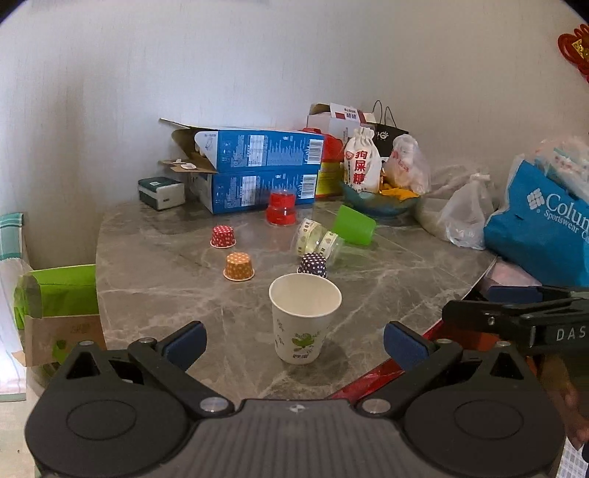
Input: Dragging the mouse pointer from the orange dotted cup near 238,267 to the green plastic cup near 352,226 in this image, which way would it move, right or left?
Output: Right.
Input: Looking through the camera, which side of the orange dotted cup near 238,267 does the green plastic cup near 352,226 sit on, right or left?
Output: Right.
